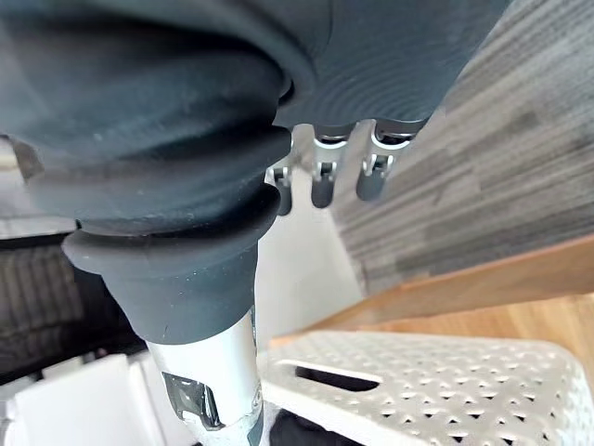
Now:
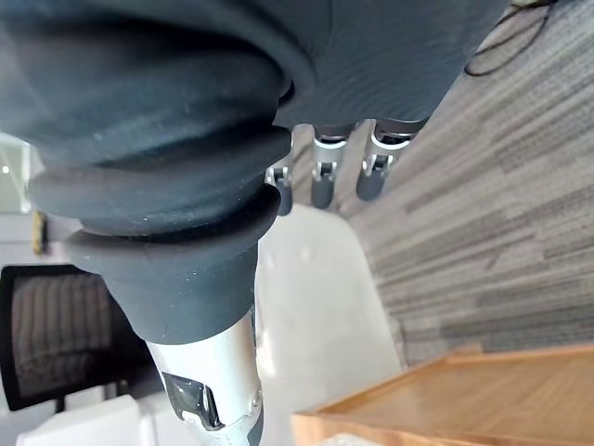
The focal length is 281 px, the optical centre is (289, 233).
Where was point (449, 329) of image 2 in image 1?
[403, 263]
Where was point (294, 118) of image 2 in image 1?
on the gripper
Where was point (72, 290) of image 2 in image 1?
[32, 265]
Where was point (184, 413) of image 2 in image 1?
on the gripper
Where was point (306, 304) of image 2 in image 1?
[275, 253]
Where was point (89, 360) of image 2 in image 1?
[63, 333]
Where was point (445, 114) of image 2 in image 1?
hidden
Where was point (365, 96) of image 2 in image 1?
on the gripper
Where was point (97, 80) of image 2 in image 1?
on the gripper
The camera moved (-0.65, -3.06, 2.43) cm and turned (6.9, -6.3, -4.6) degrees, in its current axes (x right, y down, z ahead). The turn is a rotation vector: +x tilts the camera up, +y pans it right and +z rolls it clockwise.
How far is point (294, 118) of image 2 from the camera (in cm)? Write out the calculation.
Same point in image 1: it moves with the camera, so can't triangulate
Depth ≈ 8.7 cm
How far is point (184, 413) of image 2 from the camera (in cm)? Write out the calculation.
Same point in image 1: it moves with the camera, so can't triangulate
Depth ≈ 8.8 cm
